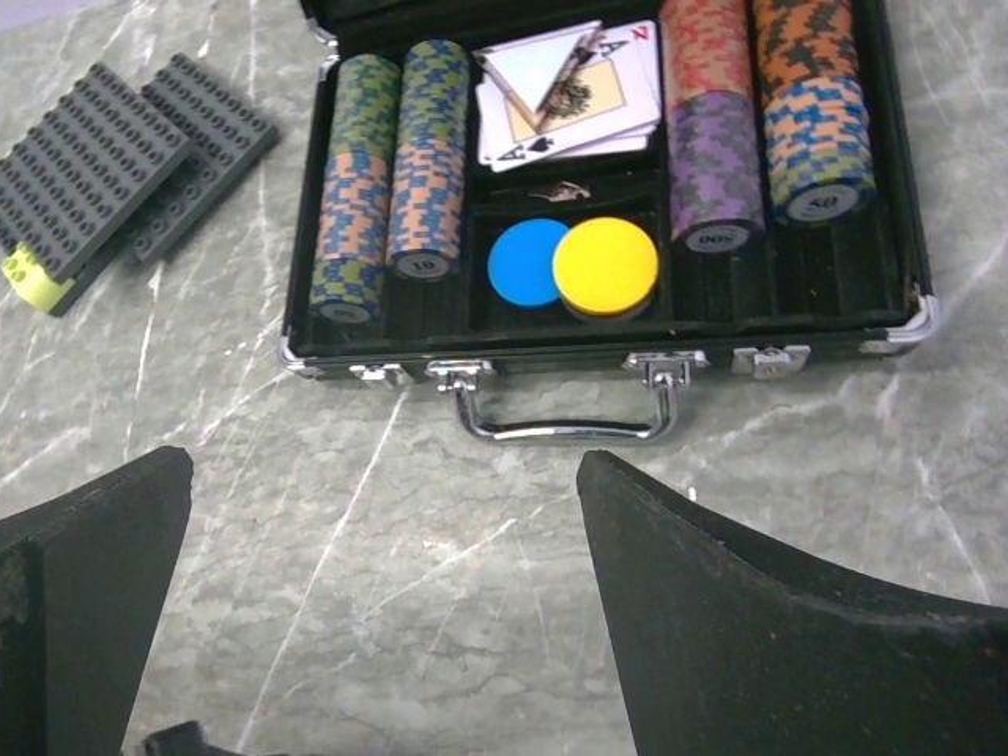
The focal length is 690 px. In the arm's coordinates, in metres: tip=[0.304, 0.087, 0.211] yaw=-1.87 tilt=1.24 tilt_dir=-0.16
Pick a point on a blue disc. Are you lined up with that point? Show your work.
Blue disc: at (526, 243)
Where the gripper would land if lowered vertically: (556, 549)
Offset right in the picture ≈ -0.002 m
Offset up in the picture ≈ 0.158 m
Picture right, in the arm's axes = (cos(yaw), sin(yaw)) = (cos(-1.87), sin(-1.87)) = (-0.295, -0.956)
Picture up, in the arm's axes = (-sin(yaw), cos(yaw)) = (0.956, -0.295)
Move = offset right × picture right + offset up × picture up = -0.002 × (-0.295, -0.956) + 0.158 × (0.956, -0.295) = (0.152, -0.045) m
Goal = tip + move = (0.304, 0.087) + (0.152, -0.045) = (0.456, 0.042) m
Distance to move = √(0.152² + (-0.045)²) = 0.159 m
Lined up (within 0.02 m)? 0.159 ≥ 0.02, so no
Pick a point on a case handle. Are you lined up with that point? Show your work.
Case handle: at (667, 369)
Where the gripper would land if lowered vertically: (556, 549)
Offset right in the picture ≈ 0.060 m
Offset up in the picture ≈ 0.072 m
Picture right, in the arm's axes = (cos(yaw), sin(yaw)) = (cos(-1.87), sin(-1.87)) = (-0.295, -0.956)
Picture up, in the arm's axes = (-sin(yaw), cos(yaw)) = (0.956, -0.295)
Move = offset right × picture right + offset up × picture up = 0.060 × (-0.295, -0.956) + 0.072 × (0.956, -0.295) = (0.051, -0.079) m
Goal = tip + move = (0.304, 0.087) + (0.051, -0.079) = (0.355, 0.008) m
Distance to move = √(0.051² + (-0.079)²) = 0.094 m
Lined up (within 0.02 m)? 0.094 ≥ 0.02, so no
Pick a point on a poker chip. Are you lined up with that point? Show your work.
Poker chip: at (717, 211)
Where the gripper would land if lowered vertically: (556, 549)
Offset right in the picture ≈ 0.089 m
Offset up in the picture ≈ 0.137 m
Picture right, in the arm's axes = (cos(yaw), sin(yaw)) = (cos(-1.87), sin(-1.87)) = (-0.295, -0.956)
Picture up, in the arm's axes = (-sin(yaw), cos(yaw)) = (0.956, -0.295)
Move = offset right × picture right + offset up × picture up = 0.089 × (-0.295, -0.956) + 0.137 × (0.956, -0.295) = (0.105, -0.125) m
Goal = tip + move = (0.304, 0.087) + (0.105, -0.125) = (0.409, -0.038) m
Distance to move = √(0.105² + (-0.125)²) = 0.163 m
Lined up (within 0.02 m)? 0.163 ≥ 0.02, so no
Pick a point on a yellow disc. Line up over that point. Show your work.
Yellow disc: at (605, 259)
Where the gripper would land if lowered vertically: (556, 549)
Offset right in the picture ≈ 0.039 m
Offset up in the picture ≈ 0.136 m
Picture right, in the arm's axes = (cos(yaw), sin(yaw)) = (cos(-1.87), sin(-1.87)) = (-0.295, -0.956)
Picture up, in the arm's axes = (-sin(yaw), cos(yaw)) = (0.956, -0.295)
Move = offset right × picture right + offset up × picture up = 0.039 × (-0.295, -0.956) + 0.136 × (0.956, -0.295) = (0.119, -0.077) m
Goal = tip + move = (0.304, 0.087) + (0.119, -0.077) = (0.423, 0.010) m
Distance to move = √(0.119² + (-0.077)²) = 0.142 m
Lined up already (within 0.02 m)? 0.142 ≥ 0.02, so no
